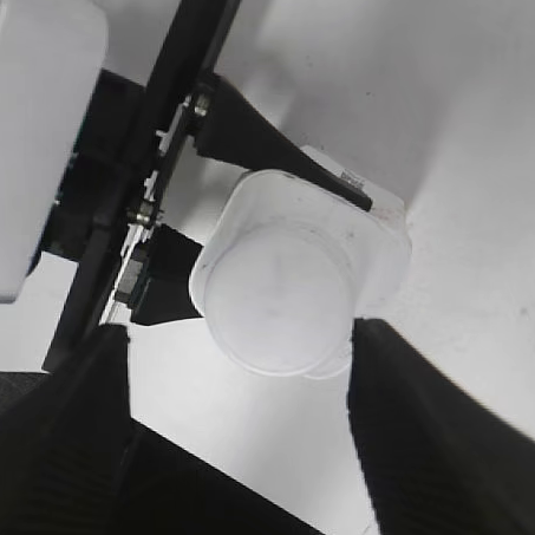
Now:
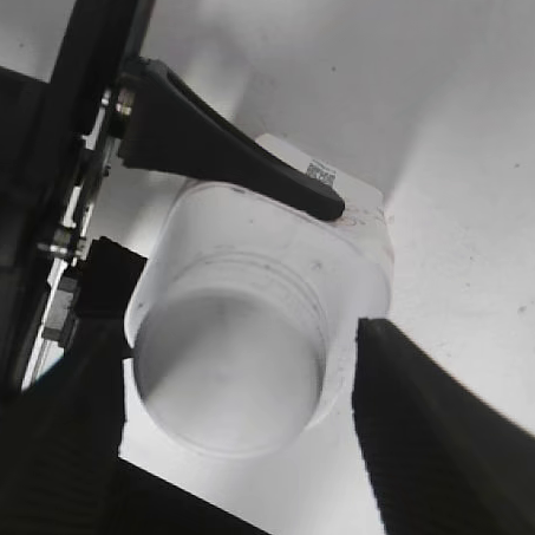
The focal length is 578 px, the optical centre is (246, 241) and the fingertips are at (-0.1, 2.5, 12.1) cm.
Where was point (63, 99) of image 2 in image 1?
[156, 99]
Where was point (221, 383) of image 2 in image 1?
[273, 312]
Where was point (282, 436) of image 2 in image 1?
[320, 355]
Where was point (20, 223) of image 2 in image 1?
[120, 191]
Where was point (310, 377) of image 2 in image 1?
[344, 310]
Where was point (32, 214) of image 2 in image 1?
[128, 185]
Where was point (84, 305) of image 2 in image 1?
[155, 269]
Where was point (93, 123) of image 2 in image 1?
[170, 124]
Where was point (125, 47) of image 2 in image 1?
[203, 63]
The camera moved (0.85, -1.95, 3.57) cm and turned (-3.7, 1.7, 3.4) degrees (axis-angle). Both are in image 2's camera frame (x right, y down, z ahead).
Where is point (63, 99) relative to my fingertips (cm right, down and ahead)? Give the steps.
Same point in image 1: (156, 99)
Lens distortion: small
With the camera's turn undone = (156, 99) rotated by (3.7, -1.7, -3.4) degrees = (127, 64)
Parallax in x = 127 - 63 = 64 px
Pixels from centre = 127 - 246 = -119 px
Depth = (focal length × move right - pixels from centre × move ahead) / parallax = (578 × 0.85 - (-119) × 3.57) / 64 = (491.3 - (-424.83)) / 64 = 916.13 / 64 = 14.3 cm
Right of the camera = (x - centre x) × depth / focal length = (63 - 246) × 14.3 / 578 = -4.5 cm
Down from the camera = (y - centre y) × depth / focal length = (99 - 241) × 14.3 / 578 = -3.5 cm
Offset = (right, down, depth) - fingertips = (-4.5, -3.5, 14.3) - (-0.1, 2.5, 12.1) = (-4.4, -6.0, 2.2) cm
Between the fingers? no
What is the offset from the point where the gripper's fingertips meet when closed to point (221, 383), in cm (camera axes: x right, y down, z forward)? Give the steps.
Same point in image 1: (273, 312)
Lens distortion: small
With the camera's turn undone = (273, 312) rotated by (3.7, -1.7, -3.4) degrees = (259, 273)
Parallax in y = 273 - 383 = -110 px
Pixels from centre = 273 - 241 = 32 px
Depth = (focal length × move down - pixels from centre × move ahead) / parallax = (578 × (-1.95) - 32 × 3.57) / (-110) = (-1127.1 - 114.24) / (-110) = -1241.34 / (-110) = 11.3 cm
Right of the camera = (x - centre x) × depth / focal length = (221 - 246) × 11.3 / 578 = -0.5 cm
Down from the camera = (y - centre y) × depth / focal length = (383 - 241) × 11.3 / 578 = 2.8 cm
Offset = (right, down, depth) - fingertips = (-0.5, 2.8, 11.3) - (-0.1, 2.5, 12.1) = (-0.4, 0.3, -0.8) cm
Between the fingers? yes
